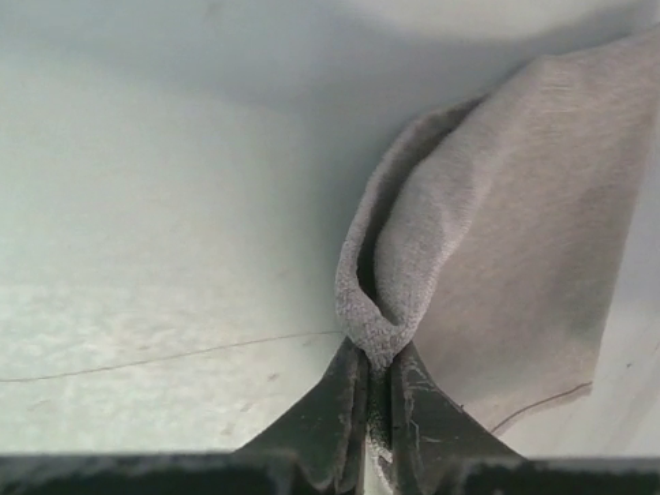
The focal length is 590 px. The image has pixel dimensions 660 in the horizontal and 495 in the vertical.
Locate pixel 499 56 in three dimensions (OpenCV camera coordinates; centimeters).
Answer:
(6.4, -7.2, 21.9)

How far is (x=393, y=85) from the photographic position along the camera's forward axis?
19.7cm

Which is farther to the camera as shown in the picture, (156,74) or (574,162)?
(574,162)

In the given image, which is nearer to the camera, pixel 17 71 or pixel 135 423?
pixel 17 71

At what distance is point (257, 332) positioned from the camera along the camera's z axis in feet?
0.70

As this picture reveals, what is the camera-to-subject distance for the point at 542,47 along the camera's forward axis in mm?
230

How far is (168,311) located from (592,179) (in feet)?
0.67

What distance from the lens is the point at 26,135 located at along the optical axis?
143 mm

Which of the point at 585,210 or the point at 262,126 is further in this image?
the point at 585,210

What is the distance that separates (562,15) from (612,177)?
9.1 centimetres

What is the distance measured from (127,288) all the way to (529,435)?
0.35m

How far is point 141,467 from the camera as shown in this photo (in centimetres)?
3.4

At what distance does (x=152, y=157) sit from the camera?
6.39 inches

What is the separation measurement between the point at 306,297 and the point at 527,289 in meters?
0.13

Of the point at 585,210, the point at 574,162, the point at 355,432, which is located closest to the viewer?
the point at 355,432

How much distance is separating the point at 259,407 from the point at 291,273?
0.06m

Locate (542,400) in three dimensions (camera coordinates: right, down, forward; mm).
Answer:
(141, 101, 371)

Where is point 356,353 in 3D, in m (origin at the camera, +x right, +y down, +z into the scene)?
(0.006, 0.023, 0.126)

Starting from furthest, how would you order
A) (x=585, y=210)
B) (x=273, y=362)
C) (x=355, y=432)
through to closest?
1. (x=585, y=210)
2. (x=273, y=362)
3. (x=355, y=432)

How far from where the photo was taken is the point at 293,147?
18.6 centimetres

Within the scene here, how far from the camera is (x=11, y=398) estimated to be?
0.562 feet

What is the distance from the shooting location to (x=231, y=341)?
0.21 metres

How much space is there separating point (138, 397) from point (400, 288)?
0.344 ft
